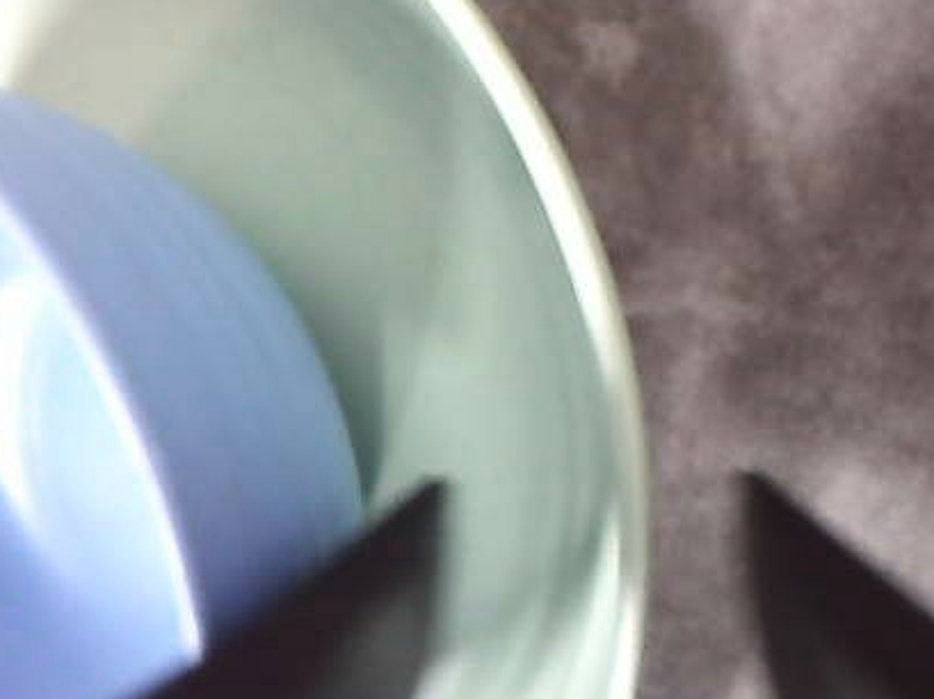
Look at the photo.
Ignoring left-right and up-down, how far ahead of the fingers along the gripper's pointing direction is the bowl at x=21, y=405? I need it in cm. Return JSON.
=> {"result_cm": 3.0}
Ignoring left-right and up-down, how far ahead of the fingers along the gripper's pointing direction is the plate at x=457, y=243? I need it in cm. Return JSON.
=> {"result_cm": 1.9}
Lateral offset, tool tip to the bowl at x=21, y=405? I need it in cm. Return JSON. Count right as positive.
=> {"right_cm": -8.4}
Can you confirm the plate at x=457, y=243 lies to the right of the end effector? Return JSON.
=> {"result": false}
